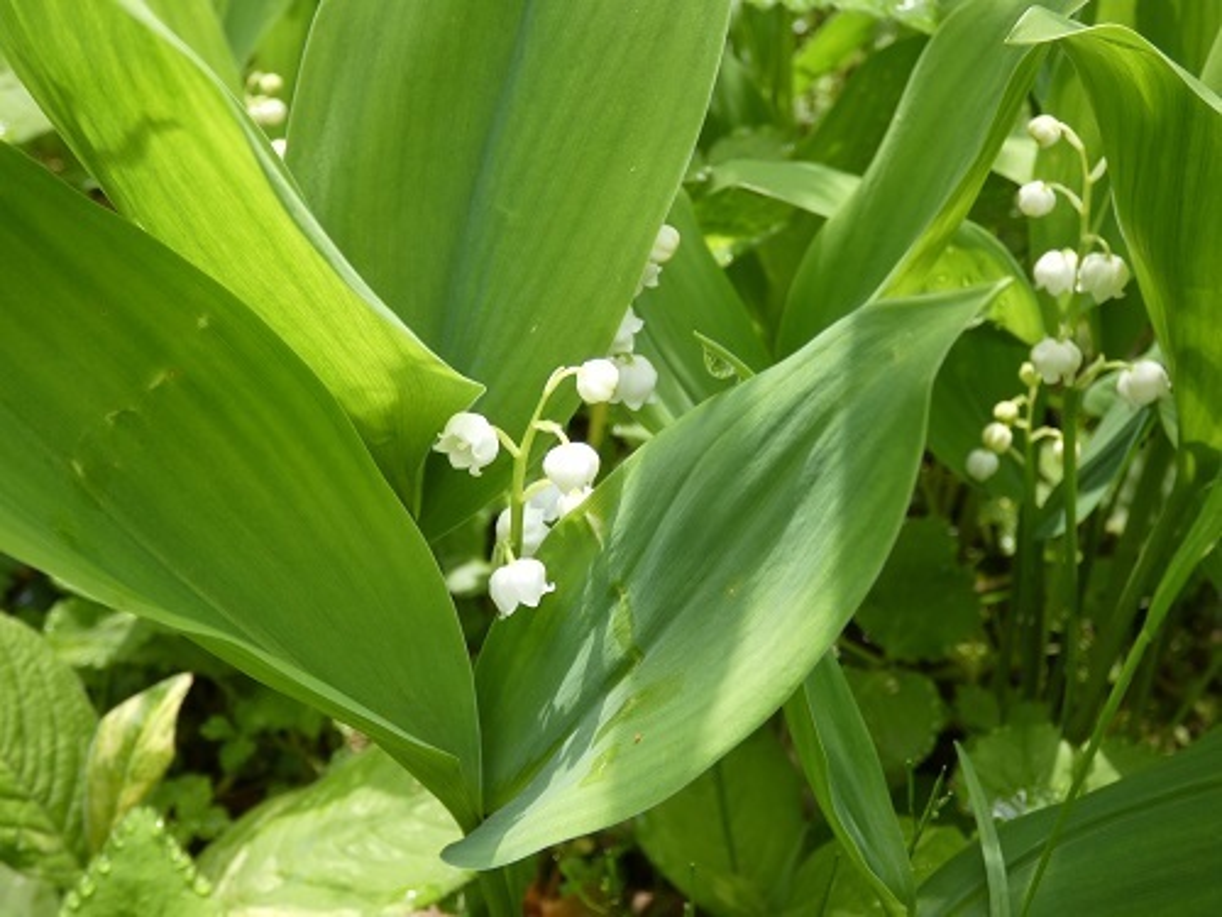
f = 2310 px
- Along the viewing direction, how far away is the clump of white blossoms seen at (560, 460)?
(A) 354 mm (B) 248 mm (C) 174 mm
- A
- Guess the length of the clump of white blossoms seen at (560, 460).
(A) 63 mm (B) 106 mm
- A
- From this vantage point, how far off is the broad green leaf seen at (707, 580)?
(A) 333 mm (B) 681 mm
- A
